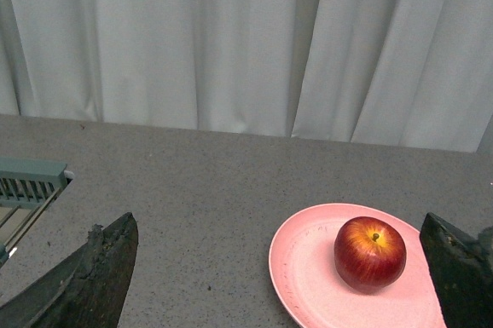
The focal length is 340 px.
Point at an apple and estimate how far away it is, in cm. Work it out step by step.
Location: (368, 246)
Endpoints: (342, 279), (393, 228)
Span in pixels = √((393 − 342)² + (279 − 228)²) = 72 px
True span ≈ 8.3 cm
Depth = focal length × true span ÷ span in pixels = 340 × 8.3 ÷ 72 = 39.2 cm
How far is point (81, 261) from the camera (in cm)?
7.5
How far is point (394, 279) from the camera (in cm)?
37.7
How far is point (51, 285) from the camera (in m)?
0.068
